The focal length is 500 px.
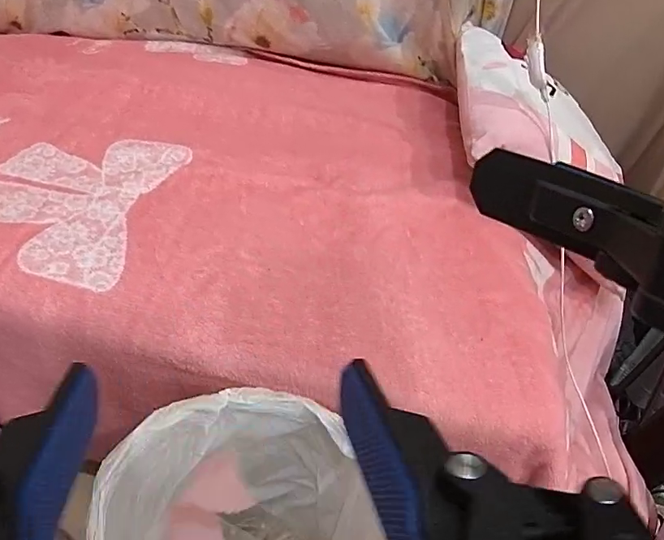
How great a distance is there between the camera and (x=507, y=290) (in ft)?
1.824

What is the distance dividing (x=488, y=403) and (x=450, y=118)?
22.50 inches

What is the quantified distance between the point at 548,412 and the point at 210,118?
0.578 meters

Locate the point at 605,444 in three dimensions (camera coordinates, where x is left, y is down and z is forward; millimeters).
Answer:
(-463, 282, 696)

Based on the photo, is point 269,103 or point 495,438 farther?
point 269,103

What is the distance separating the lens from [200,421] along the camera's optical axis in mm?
387

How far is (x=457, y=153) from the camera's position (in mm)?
759

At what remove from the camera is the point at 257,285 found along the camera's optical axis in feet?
1.539

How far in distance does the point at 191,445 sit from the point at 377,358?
0.585 ft

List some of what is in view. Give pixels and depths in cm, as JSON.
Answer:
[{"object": "white plastic bag", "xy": [121, 515], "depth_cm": 32.3}, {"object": "pink blanket", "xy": [170, 214], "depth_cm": 50.8}]

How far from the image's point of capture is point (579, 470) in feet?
2.084

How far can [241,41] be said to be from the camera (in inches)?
34.70

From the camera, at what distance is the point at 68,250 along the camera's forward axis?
16.82 inches

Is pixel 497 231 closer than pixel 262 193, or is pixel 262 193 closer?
pixel 262 193

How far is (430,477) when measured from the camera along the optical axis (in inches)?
3.51

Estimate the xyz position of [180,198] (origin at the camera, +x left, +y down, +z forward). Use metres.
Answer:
(0.167, -0.080, 0.533)

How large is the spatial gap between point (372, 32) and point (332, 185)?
40.5 centimetres

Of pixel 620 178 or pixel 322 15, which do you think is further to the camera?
pixel 322 15
